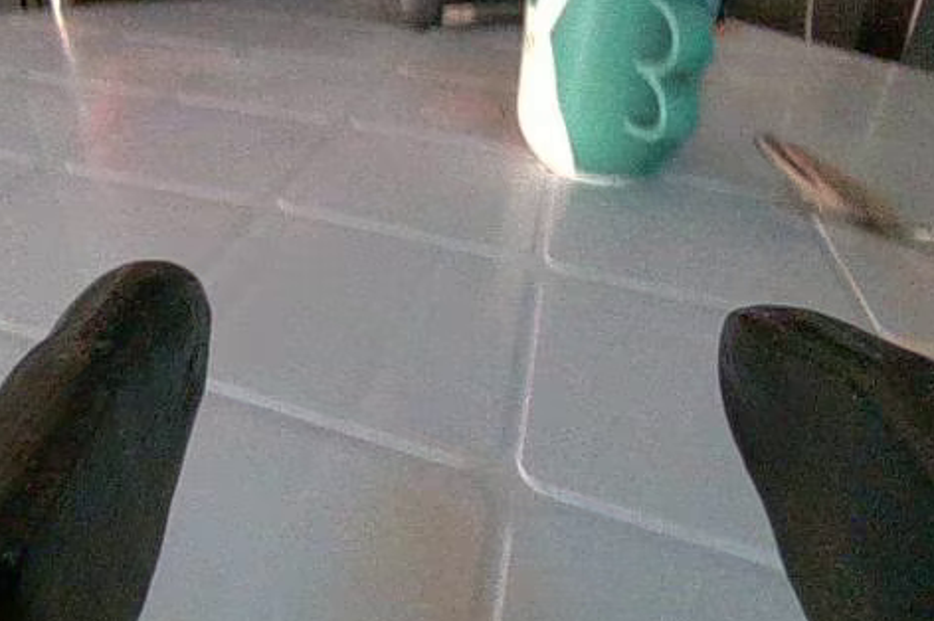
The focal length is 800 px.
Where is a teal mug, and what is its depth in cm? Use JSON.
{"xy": [620, 6], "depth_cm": 30.3}
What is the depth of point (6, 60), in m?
0.491
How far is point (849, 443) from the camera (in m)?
0.076
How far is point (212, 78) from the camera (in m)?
0.468
